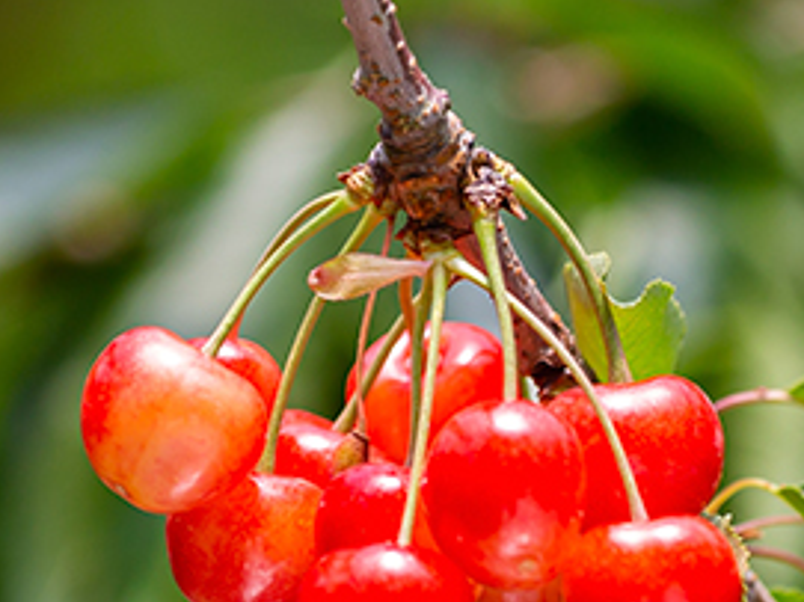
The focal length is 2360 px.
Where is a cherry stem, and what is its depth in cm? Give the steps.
Location: (425, 395)
Edge pixels: (404, 544), (443, 259)
Span in pixels = √((443 - 404)² + (544 - 259)²) = 288 px
Actual span ≈ 3.5 cm
Distance from the camera = focal length × actual span / span in pixels = 2360 × 3.5 / 288 = 28.7 cm
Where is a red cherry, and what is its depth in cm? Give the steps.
Location: (505, 493)
Edge pixels: (502, 404), (508, 585)
Span in pixels = √((508 - 502)² + (585 - 404)²) = 181 px
Actual span ≈ 2.1 cm
Distance from the camera = focal length × actual span / span in pixels = 2360 × 2.1 / 181 = 27.4 cm
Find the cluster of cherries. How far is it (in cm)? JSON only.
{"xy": [440, 529], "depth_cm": 27.7}
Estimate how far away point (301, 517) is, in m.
0.295
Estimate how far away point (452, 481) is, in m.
0.273
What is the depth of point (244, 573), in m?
0.293
